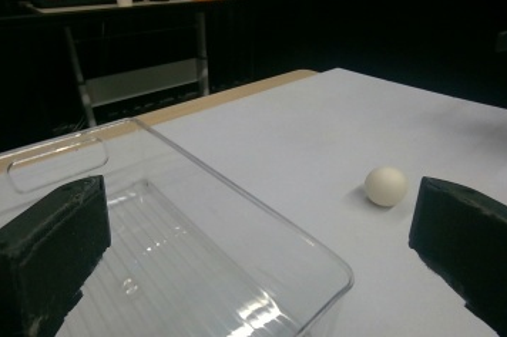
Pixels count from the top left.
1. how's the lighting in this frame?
Dim, with a dark background
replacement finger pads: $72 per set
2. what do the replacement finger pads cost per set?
$72 per set
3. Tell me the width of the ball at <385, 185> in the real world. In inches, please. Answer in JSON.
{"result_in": 1.6}
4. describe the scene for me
A clear plastic bin sits on a white-covered table, with a small off-white ball to its right. Two dark gripper fingers show at the left and right edges. The background is mostly dark, with a metal frame visible at upper left.
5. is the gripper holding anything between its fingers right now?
No, the gripper is open and not holding anything.
